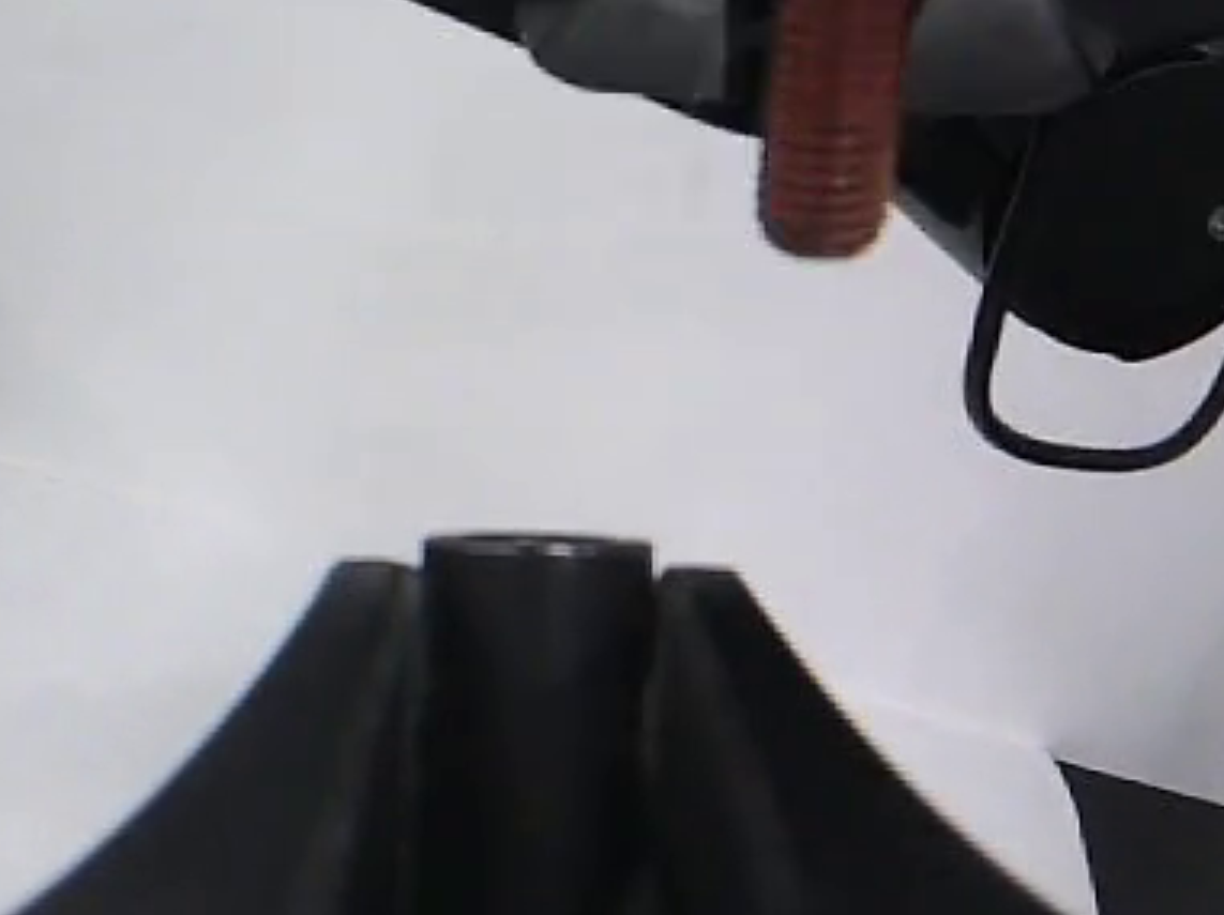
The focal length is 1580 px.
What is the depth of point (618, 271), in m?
0.698
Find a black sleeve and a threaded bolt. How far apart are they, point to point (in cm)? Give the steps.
Black sleeve: pixel (531, 839), depth: about 10.3 cm
Threaded bolt: pixel (827, 133), depth: about 9.8 cm
Gap across the image: about 4.9 cm
Depth gap = 10.3 - 9.8 = 0.5 cm
Total distance = sqrt(gap across the image^2 + depth gap^2) = sqrt(4.9^2 + 0.5^2) = 4.9 cm
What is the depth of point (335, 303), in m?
0.726
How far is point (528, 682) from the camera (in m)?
0.105
